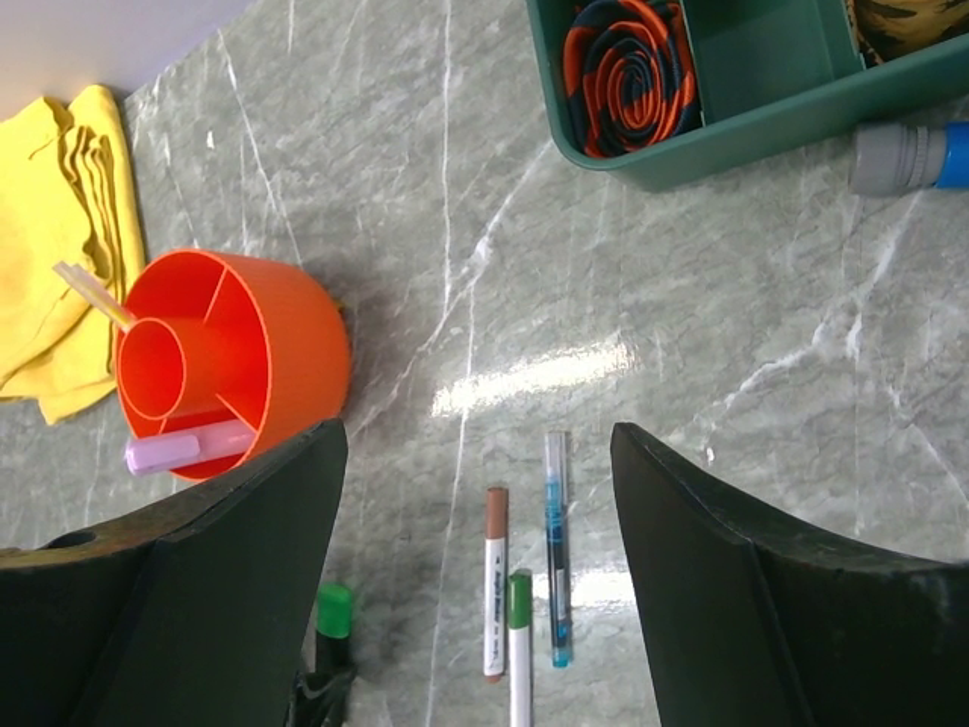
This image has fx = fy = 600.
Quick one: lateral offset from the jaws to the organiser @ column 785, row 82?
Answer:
15.2 cm to the right
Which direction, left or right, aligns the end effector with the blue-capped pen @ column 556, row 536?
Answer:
right
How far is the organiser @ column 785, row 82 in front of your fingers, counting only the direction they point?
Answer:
22.3 cm
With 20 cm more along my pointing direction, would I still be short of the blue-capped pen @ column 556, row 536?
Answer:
no
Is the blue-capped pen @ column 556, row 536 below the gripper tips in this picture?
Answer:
yes
